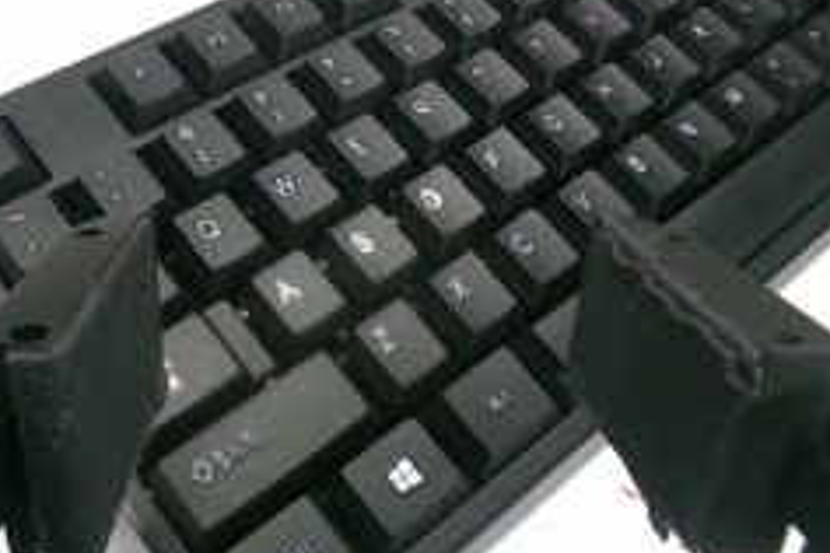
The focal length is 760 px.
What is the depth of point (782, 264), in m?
0.17
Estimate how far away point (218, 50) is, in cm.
16.4
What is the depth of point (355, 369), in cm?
14.3
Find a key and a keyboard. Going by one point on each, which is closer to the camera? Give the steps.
Key: pixel (229, 477), depth ≈ 12.6 cm
Keyboard: pixel (372, 131), depth ≈ 16.1 cm
Compare the depths: 12.6 < 16.1
Closer: key
